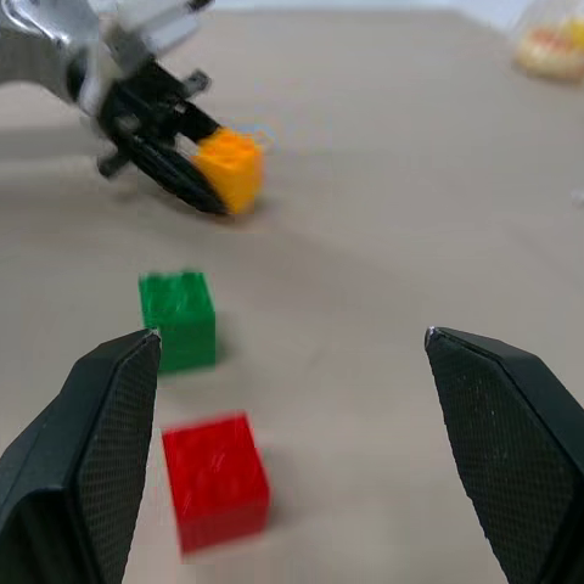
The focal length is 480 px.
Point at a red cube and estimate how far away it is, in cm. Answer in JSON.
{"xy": [220, 492], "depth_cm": 15.6}
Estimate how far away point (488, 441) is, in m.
0.08
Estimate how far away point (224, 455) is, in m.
0.16
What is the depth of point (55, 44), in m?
0.29
